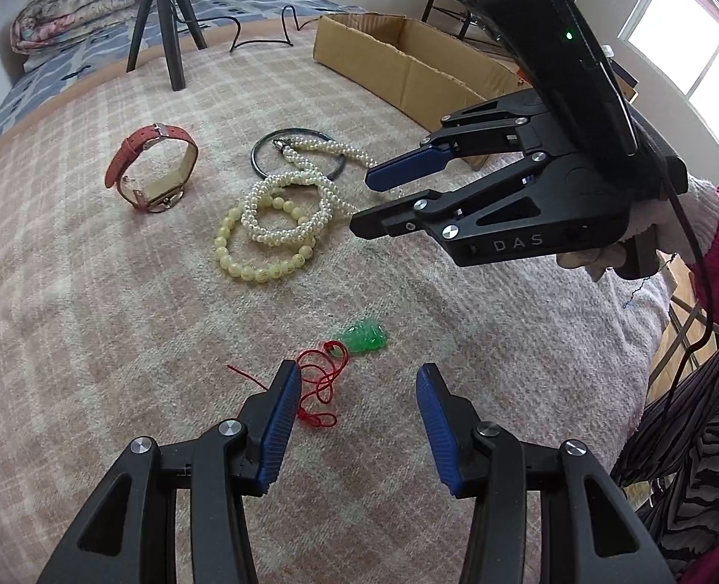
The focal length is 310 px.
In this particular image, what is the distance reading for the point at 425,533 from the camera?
0.396 feet

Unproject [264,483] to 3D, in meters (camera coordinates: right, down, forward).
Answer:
(-0.023, 0.047, 0.063)

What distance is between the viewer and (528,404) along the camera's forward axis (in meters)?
0.164

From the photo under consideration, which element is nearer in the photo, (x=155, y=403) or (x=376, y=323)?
(x=155, y=403)

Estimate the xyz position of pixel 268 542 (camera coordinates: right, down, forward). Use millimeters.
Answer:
(-43, 119, 105)

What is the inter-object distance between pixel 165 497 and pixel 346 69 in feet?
1.230

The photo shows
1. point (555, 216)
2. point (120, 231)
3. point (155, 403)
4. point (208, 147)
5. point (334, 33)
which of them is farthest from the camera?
point (334, 33)

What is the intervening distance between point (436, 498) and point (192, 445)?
12.5 centimetres

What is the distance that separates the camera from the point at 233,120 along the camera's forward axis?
220 millimetres

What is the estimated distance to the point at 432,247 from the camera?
7.82 inches

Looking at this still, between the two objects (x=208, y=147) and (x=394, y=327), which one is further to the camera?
(x=208, y=147)

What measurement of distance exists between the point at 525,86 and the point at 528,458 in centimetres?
40.6

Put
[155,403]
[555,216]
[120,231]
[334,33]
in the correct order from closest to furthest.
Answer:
[555,216], [155,403], [120,231], [334,33]

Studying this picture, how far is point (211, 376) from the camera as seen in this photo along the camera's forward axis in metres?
0.135

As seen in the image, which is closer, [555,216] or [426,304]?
[555,216]

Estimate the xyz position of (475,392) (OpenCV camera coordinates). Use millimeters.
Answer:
(66, 57, 160)

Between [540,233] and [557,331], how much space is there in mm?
134

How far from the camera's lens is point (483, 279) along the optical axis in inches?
7.76

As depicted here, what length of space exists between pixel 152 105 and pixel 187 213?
17.8 cm

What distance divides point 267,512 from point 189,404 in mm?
64

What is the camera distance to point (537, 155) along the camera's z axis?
112mm

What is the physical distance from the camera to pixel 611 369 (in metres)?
0.192

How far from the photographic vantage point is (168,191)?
0.171 metres
